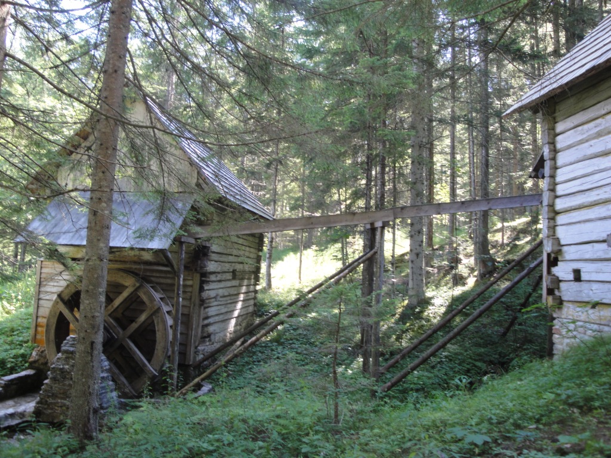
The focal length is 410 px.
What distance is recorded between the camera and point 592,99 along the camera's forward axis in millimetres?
5949

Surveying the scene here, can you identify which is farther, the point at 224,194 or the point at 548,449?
the point at 224,194

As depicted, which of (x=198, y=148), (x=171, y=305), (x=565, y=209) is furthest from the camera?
(x=171, y=305)

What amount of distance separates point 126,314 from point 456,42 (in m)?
8.79

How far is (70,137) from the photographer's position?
5258mm

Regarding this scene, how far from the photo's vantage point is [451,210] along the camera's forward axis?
268 inches

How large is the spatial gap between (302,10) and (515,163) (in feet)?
63.5

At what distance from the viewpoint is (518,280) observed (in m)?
7.41

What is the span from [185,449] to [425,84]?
5551mm

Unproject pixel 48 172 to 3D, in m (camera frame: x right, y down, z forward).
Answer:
(-2.96, -0.65, 4.72)

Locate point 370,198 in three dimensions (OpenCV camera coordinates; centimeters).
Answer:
(178, -83, 1132)

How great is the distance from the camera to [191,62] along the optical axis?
19.1 feet

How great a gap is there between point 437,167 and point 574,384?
21.6 metres

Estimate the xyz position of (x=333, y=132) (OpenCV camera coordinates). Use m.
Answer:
(0.50, -1.71, 7.24)

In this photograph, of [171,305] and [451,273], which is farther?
[451,273]

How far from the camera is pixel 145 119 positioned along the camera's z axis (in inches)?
384

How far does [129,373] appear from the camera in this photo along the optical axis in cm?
953

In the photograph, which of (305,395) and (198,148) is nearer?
(305,395)

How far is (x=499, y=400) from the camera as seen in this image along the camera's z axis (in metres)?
4.43

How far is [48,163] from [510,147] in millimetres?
21600

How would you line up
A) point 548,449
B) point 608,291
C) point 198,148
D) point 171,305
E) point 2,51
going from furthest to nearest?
point 171,305
point 198,148
point 608,291
point 2,51
point 548,449

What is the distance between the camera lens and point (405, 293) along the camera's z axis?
14.0m

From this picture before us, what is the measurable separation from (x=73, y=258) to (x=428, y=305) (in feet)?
31.1
